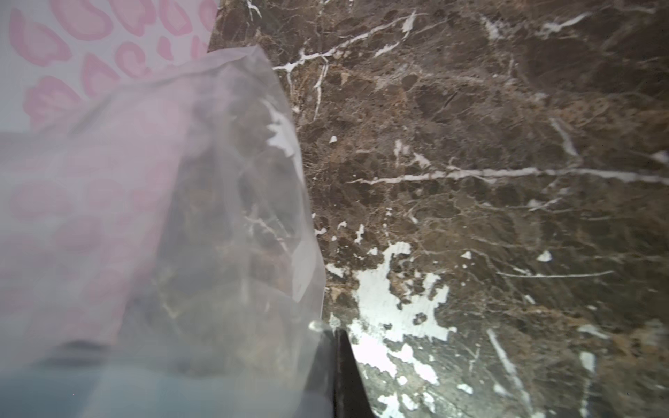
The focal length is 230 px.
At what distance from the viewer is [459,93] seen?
225 mm

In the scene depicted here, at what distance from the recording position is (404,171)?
24.4 cm

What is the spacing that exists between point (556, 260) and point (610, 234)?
3.5 centimetres

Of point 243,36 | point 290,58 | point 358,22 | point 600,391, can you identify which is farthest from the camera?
point 243,36

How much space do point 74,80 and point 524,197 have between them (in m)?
0.660

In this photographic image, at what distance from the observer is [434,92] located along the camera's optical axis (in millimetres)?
237

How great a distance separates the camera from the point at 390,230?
24.5 centimetres

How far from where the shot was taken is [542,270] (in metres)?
0.180

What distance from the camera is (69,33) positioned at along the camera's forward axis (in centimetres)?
38.1

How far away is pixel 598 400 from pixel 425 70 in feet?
0.930

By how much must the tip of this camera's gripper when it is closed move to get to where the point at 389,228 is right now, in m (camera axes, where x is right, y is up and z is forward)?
(0.061, 0.032, 0.152)

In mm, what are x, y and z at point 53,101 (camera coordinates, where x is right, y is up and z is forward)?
(-459, 167, 386)

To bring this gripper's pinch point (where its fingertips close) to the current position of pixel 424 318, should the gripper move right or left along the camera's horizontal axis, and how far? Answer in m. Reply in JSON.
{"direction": "right", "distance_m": 0.087}

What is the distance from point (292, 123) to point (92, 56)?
0.385 metres

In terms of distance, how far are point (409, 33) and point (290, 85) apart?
17.2 cm

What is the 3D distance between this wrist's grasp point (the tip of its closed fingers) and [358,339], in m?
0.178

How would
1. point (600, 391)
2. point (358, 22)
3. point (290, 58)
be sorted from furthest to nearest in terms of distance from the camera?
point (290, 58)
point (358, 22)
point (600, 391)

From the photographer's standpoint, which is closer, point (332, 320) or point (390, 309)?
point (390, 309)

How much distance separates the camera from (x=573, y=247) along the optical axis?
17.3 centimetres

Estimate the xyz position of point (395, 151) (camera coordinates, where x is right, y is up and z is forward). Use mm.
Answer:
(68, 59, 252)

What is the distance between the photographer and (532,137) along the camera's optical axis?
193 mm

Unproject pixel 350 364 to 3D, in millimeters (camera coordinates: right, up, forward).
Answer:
(6, -45, 74)

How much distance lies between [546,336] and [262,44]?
495mm

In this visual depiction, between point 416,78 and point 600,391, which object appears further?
point 416,78

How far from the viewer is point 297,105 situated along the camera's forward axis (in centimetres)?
33.5

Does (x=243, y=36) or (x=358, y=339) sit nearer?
(x=358, y=339)

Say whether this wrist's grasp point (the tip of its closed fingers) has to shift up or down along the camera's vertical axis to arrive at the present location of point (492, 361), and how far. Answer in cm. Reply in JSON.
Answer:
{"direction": "down", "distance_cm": 6.5}
